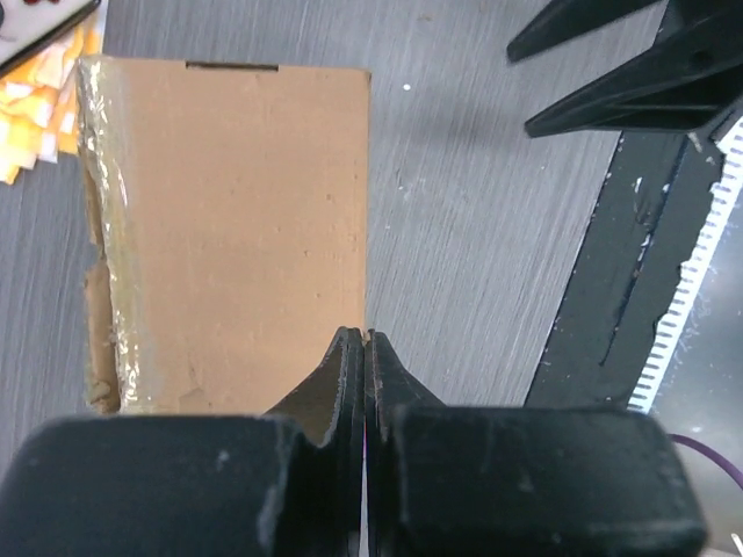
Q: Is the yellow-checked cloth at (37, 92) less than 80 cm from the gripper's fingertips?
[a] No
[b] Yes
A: b
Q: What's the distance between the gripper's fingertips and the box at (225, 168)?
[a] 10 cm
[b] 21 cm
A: b
